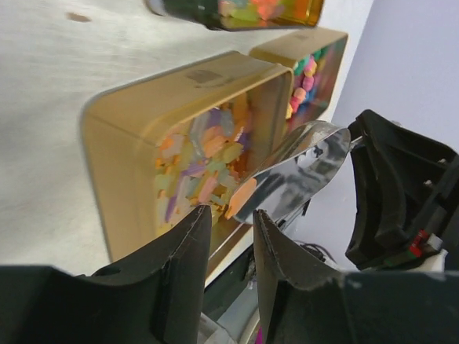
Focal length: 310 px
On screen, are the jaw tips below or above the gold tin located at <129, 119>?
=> Below.
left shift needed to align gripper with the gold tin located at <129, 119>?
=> Yes.
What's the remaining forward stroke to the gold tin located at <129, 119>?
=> Approx. 5.2 centimetres.
